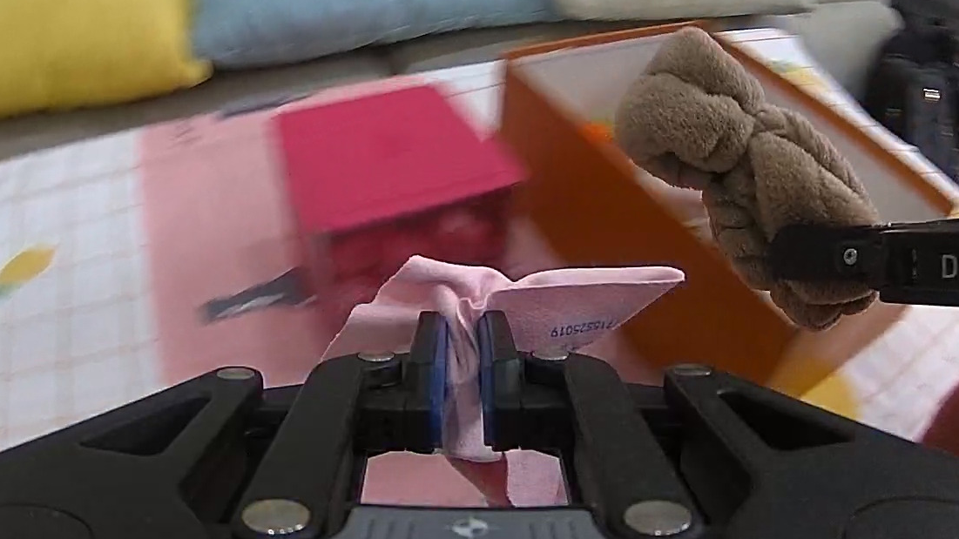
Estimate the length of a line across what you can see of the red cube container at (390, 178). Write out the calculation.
Real size ≈ 12.5 cm
Opposite edges: (296, 223), (523, 175)
Size in the image = √((523 − 296)² + (223 − 175)²) = 232 px
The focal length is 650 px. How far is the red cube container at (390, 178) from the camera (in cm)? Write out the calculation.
Distance from the camera = focal length × real size / size in the image = 650 × 12.5 / 232 = 35.0 cm
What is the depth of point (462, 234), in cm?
36.7
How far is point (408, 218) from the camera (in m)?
0.344
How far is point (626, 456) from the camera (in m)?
0.071
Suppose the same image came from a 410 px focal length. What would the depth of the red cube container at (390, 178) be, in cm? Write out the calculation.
Distance from the camera = focal length × real size / size in the image = 410 × 12.5 / 232 = 22.1 cm
